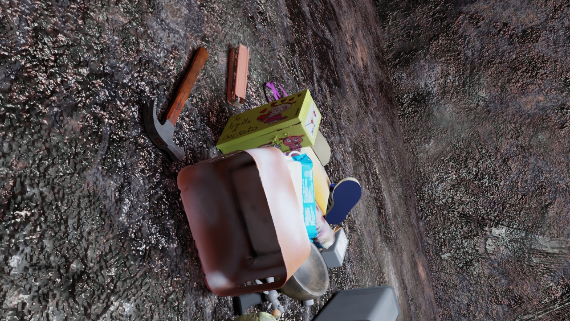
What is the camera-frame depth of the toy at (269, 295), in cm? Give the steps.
Edges: (256, 279), (277, 318)
Actual span across the view: about 9.7 cm
Apparent span = sqrt((277 - 256)^2 + (318 - 279)^2) = 44 px
Focal length: about 410 px
Distance from the camera = focal length * actual span / apparent span = 410 * 9.7 / 44 = 90.4 cm
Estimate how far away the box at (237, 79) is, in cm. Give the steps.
Edges: (240, 44), (236, 107)
Actual span across the view: about 16.2 cm
Apparent span = sqrt((240 - 236)^2 + (107 - 44)^2) = 63 px
Distance from the camera = focal length * actual span / apparent span = 410 * 16.2 / 63 = 105.4 cm
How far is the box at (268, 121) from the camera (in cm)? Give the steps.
Edges: (217, 148), (320, 113)
Actual span across the view: about 24.8 cm
Apparent span = sqrt((320 - 217)^2 + (148 - 113)^2) = 109 px
Distance from the camera = focal length * actual span / apparent span = 410 * 24.8 / 109 = 93.3 cm
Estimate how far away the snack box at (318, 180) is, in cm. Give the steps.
Edges: (293, 150), (325, 214)
Actual span across the view: about 21.3 cm
Apparent span = sqrt((325 - 293)^2 + (214 - 150)^2) = 72 px
Distance from the camera = focal length * actual span / apparent span = 410 * 21.3 / 72 = 121.3 cm
